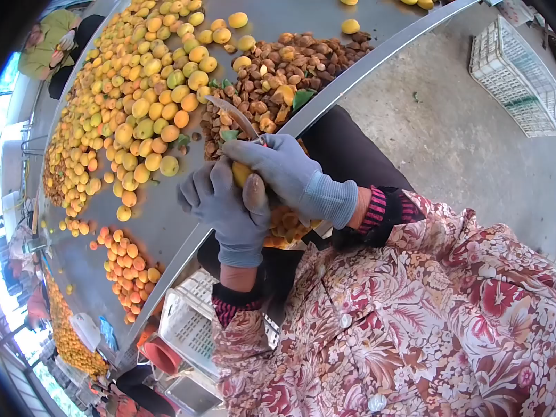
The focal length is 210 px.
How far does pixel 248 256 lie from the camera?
257mm

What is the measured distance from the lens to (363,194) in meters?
0.191

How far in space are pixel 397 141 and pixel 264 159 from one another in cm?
66.8

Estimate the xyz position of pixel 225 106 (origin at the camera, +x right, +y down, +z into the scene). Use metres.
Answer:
(-0.055, -0.104, 0.195)

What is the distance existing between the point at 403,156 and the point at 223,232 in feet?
2.256

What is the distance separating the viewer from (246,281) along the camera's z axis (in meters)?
0.264

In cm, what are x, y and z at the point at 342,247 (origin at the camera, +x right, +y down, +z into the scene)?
(8.0, 4.8, 25.3)

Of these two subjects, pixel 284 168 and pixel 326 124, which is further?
pixel 326 124

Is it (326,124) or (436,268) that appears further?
(326,124)

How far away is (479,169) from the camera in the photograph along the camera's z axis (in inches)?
22.18

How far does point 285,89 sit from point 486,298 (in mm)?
360

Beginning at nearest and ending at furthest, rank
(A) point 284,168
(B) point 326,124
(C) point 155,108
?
1. (A) point 284,168
2. (B) point 326,124
3. (C) point 155,108

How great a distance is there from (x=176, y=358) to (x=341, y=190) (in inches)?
42.71

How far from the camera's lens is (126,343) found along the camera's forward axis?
617 millimetres

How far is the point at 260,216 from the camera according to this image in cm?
21.9

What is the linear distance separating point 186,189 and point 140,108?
0.313m

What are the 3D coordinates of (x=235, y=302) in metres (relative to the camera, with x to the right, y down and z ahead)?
(-0.059, 0.123, 0.260)

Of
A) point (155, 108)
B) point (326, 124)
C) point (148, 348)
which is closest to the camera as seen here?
point (326, 124)

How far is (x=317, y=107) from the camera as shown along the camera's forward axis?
29.4 cm

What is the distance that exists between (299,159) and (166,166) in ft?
1.038

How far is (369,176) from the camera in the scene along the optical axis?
33.3 cm

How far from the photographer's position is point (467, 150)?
0.572 m
